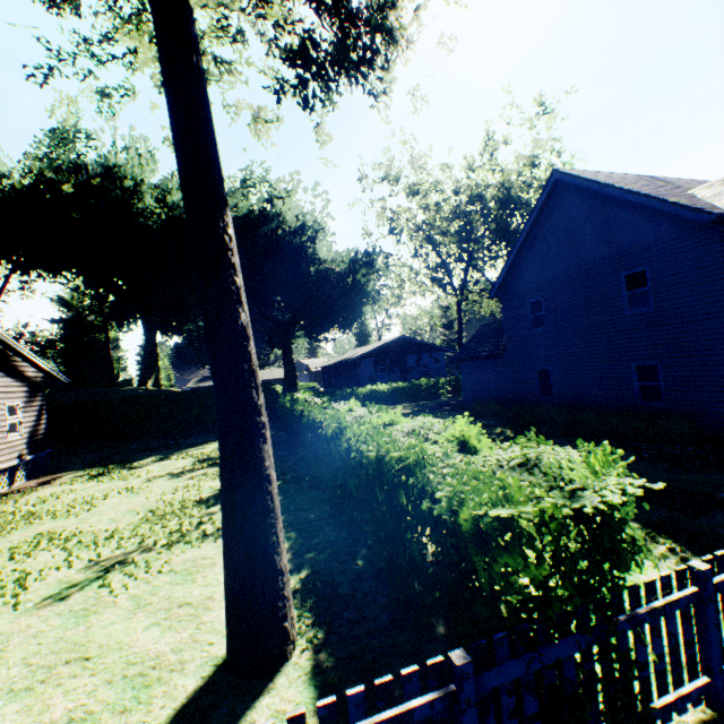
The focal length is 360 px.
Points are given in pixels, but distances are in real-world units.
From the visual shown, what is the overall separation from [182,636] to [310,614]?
1.76m

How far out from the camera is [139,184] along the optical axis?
37.4 meters

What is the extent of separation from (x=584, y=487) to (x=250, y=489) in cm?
348

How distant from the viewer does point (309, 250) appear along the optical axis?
130ft

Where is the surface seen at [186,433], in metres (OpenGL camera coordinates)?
(-13.07, -5.34, -26.91)

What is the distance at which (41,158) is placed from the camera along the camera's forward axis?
35250 mm

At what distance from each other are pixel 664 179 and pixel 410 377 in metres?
26.1

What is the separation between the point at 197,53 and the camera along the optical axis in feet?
15.0

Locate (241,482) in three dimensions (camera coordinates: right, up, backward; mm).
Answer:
(-1438, -1438, -4320)

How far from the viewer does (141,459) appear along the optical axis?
60.4 ft

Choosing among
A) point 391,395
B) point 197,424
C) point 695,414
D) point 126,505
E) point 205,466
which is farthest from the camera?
point 391,395

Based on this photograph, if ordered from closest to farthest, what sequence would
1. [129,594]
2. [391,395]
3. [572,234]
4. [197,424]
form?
[129,594], [572,234], [197,424], [391,395]

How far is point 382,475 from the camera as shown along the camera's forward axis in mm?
5477

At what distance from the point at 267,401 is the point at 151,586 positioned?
22819 millimetres

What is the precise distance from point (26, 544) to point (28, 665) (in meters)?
5.56

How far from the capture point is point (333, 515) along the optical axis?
8.66m

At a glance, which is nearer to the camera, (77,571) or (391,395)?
(77,571)

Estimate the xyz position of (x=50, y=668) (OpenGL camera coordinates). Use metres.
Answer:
(-3.99, -3.92, -4.64)

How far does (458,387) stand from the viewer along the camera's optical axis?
35.1 m

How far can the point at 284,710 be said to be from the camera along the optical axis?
146 inches

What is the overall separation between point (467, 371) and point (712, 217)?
1518 centimetres

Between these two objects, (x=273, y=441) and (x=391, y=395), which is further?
(x=391, y=395)
